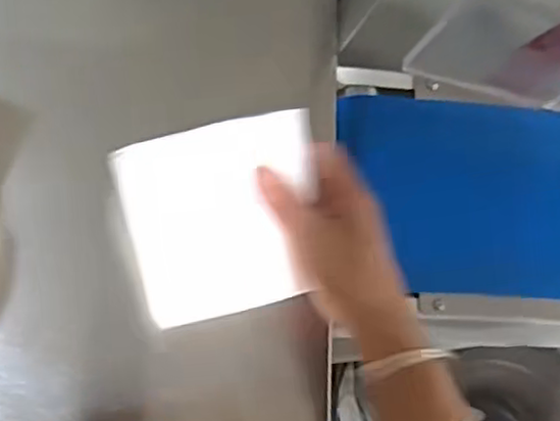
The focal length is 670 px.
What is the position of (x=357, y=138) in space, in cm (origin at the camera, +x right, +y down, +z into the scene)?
(6.0, -5.6, 58.6)

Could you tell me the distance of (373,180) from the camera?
611mm

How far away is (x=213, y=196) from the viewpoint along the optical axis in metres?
0.438

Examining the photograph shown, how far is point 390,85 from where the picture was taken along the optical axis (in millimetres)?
577

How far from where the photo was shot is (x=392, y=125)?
59.4cm

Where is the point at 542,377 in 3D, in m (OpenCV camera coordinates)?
(0.408, 0.271, 1.119)

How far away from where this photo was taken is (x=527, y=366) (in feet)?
3.733

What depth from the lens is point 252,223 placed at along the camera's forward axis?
17.19 inches

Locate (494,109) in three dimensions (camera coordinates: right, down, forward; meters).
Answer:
(0.168, -0.077, 0.595)

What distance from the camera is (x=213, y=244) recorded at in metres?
0.442

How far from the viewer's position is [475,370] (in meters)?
1.240

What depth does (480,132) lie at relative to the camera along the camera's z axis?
597 millimetres
